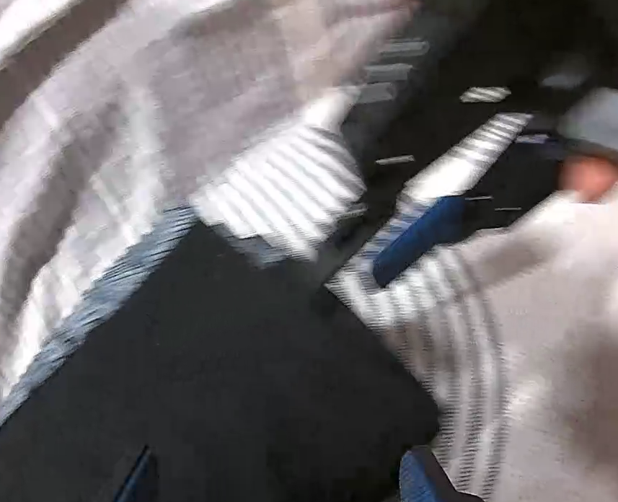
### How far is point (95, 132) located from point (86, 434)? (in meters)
About 0.243 m

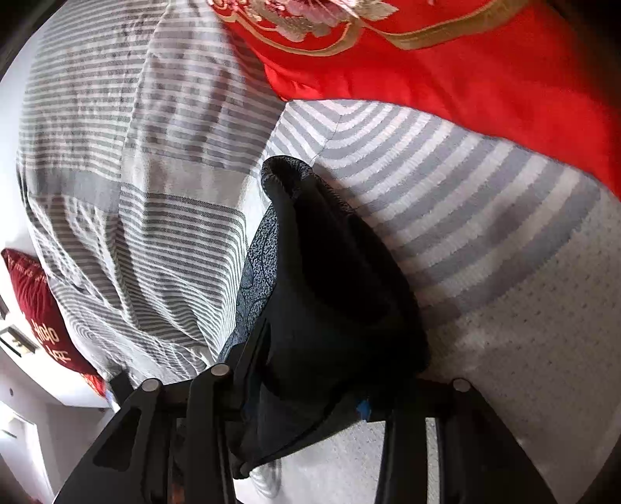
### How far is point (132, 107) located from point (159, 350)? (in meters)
About 0.609 m

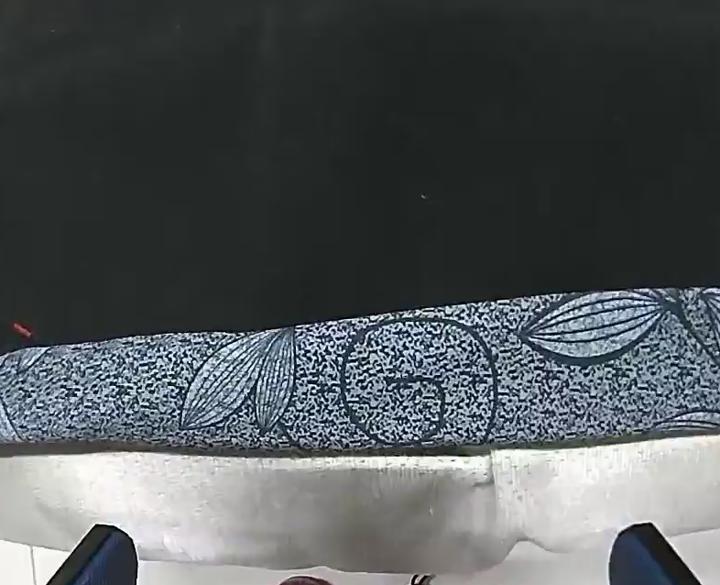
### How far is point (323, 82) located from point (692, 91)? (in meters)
About 0.150 m

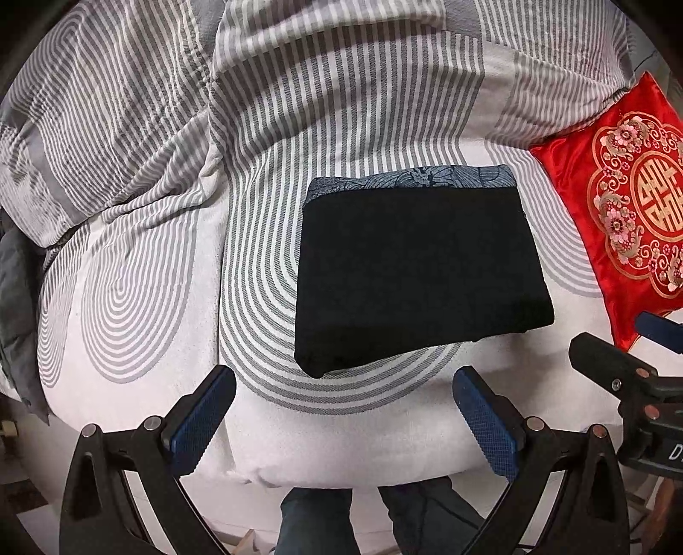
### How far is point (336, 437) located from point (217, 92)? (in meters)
About 0.452 m

